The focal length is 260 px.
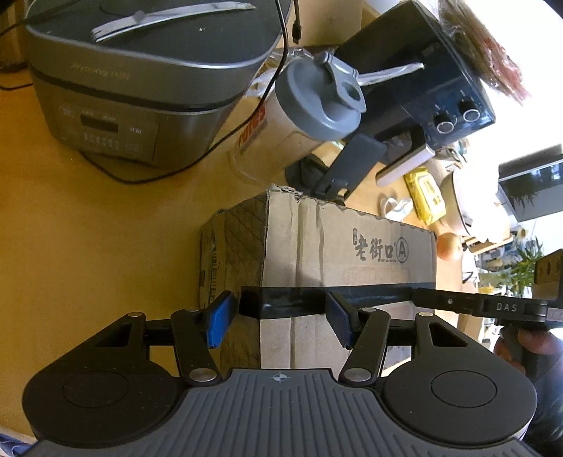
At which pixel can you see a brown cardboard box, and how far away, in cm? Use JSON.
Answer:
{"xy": [334, 253], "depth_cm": 15.4}

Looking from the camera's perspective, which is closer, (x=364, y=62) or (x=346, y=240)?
(x=346, y=240)

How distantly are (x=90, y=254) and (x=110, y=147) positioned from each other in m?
0.120

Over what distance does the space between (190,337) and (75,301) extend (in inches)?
9.46

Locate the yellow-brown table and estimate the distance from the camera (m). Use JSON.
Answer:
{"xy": [88, 246], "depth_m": 0.234}

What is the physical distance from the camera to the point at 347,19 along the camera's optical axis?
0.384m

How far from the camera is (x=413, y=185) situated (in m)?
0.552

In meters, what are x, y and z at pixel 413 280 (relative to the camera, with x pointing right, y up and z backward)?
(0.124, -0.039, -0.216)

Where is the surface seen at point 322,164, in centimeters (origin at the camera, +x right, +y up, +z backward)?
(7.2, 12.3, -42.4)

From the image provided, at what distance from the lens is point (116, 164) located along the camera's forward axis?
263 mm

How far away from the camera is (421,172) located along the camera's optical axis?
1.837 ft

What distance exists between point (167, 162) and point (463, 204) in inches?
25.90

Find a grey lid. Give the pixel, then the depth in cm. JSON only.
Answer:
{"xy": [310, 112], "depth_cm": 20.0}

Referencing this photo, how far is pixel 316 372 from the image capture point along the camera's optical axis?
6.1 centimetres

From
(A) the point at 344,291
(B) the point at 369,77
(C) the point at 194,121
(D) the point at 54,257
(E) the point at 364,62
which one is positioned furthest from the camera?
(E) the point at 364,62

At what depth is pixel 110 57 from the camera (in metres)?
0.102

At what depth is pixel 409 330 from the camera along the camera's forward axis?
0.284ft

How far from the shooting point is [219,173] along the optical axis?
333 mm

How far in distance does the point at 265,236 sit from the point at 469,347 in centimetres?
10.3

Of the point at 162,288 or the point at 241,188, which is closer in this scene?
the point at 162,288

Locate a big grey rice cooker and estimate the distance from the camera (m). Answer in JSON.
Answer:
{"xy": [140, 88], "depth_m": 0.134}

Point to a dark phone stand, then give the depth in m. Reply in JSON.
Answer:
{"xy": [355, 162], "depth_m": 0.320}
